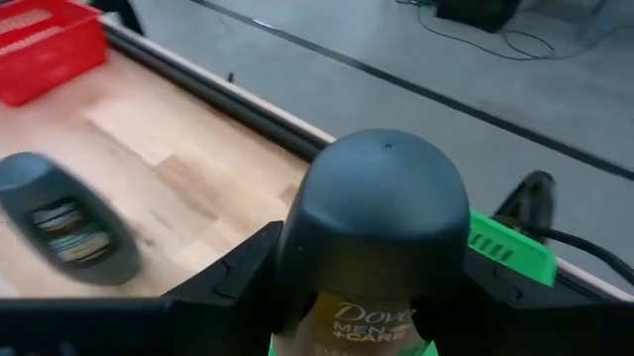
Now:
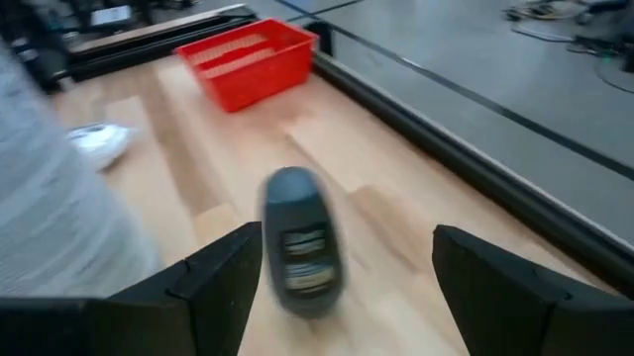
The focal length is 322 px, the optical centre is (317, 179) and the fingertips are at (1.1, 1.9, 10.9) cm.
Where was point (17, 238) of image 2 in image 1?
out of view
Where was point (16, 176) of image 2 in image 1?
out of view
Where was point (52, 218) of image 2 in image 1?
out of view
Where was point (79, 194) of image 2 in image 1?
out of view
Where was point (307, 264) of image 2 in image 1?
[71, 236]
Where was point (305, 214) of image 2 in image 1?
[46, 191]
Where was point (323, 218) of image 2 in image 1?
[70, 192]
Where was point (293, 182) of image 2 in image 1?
[28, 165]
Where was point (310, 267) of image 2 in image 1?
[76, 238]
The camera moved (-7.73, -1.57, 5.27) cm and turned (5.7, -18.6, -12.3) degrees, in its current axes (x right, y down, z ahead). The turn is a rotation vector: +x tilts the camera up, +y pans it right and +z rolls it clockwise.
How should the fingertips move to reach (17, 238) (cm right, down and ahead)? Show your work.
Same point in image 1: out of view, so can't triangulate
Depth ≈ 14.2 cm
Right of the camera ≈ -13.4 cm
Down from the camera ≈ 2.7 cm
Offset = (right, down, depth) - fingertips = (-13.4, 2.7, 14.2) - (1.1, 1.9, 10.9) = (-14.5, 0.8, 3.3) cm
Between the fingers? no
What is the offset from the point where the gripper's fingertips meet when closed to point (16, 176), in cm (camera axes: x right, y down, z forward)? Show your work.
Same point in image 1: out of view, so can't triangulate
Depth ≈ 13.6 cm
Right of the camera ≈ -12.9 cm
Down from the camera ≈ -0.1 cm
Offset = (right, down, depth) - fingertips = (-12.9, -0.1, 13.6) - (1.1, 1.9, 10.9) = (-14.0, -2.0, 2.7) cm
Between the fingers? no
